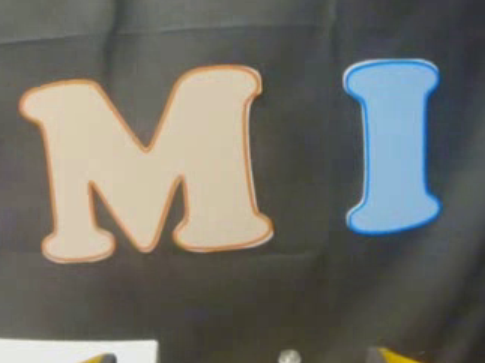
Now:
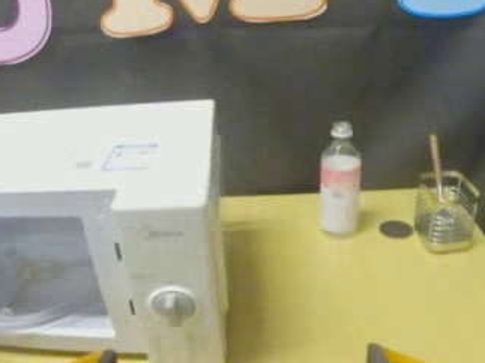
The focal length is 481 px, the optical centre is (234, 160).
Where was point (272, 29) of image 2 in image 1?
[217, 257]
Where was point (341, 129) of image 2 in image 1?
[289, 358]
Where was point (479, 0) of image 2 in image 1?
[430, 211]
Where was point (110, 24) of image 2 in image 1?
[51, 249]
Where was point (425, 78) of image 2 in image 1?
[375, 295]
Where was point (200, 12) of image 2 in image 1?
[143, 242]
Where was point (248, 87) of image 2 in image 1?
[193, 310]
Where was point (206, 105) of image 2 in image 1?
[149, 346]
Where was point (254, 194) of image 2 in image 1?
out of view
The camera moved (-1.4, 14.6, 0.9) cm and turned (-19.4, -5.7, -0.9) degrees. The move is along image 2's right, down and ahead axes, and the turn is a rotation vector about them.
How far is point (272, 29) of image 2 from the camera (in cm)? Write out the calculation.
Same point in image 1: (217, 257)
Lens distortion: too large to triangulate
Depth by eye ≈ 72.8 cm
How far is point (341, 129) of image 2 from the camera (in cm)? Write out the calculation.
Same point in image 1: (289, 358)
Lens distortion: too large to triangulate
Depth by eye ≈ 69.0 cm
